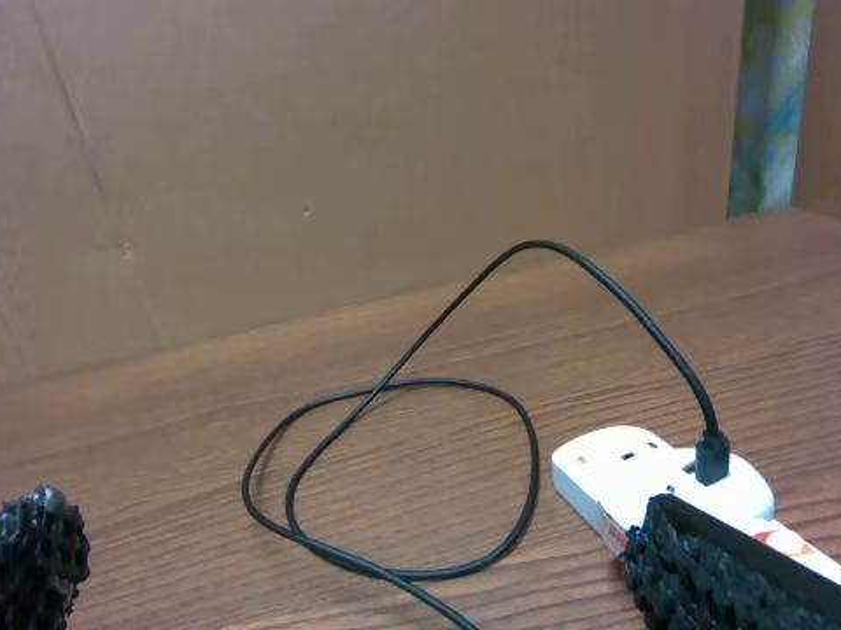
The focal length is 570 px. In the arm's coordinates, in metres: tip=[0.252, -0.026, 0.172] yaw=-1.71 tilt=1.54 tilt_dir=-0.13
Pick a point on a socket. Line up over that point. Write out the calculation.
Socket: at (635, 476)
Going straight down, the gripper lands: below the picture
Error right in the picture ≈ 0.112 m
Error up in the picture ≈ 0.164 m
Picture right, in the arm's axes = (cos(yaw), sin(yaw)) = (cos(-1.71), sin(-1.71)) = (-0.139, -0.990)
Picture up, in the arm's axes = (-sin(yaw), cos(yaw)) = (0.990, -0.139)
Move = error right × picture right + error up × picture up = 0.112 × (-0.139, -0.990) + 0.164 × (0.990, -0.139) = (0.147, -0.134) m
Target = tip + move = (0.252, -0.026) + (0.147, -0.134) = (0.399, -0.160) m
Length of the move = √(0.147² + (-0.134)²) = 0.199 m
Lined up before the move (within 0.02 m)? 0.199 ≥ 0.02, so no
